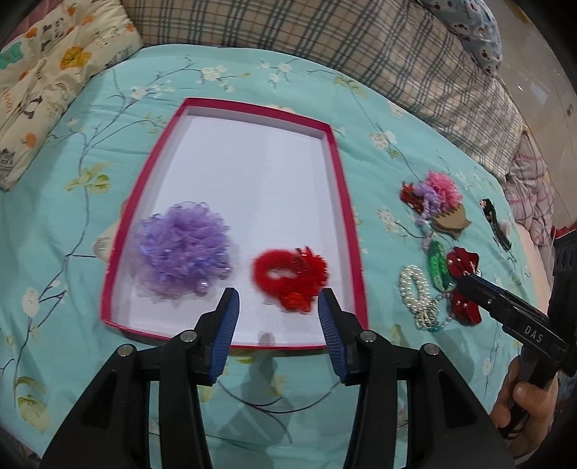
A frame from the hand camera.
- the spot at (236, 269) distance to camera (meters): 0.190
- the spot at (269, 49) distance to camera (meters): 0.343
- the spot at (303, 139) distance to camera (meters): 0.298
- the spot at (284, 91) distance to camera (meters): 0.316
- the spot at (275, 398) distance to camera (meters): 0.139
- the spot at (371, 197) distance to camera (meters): 0.286
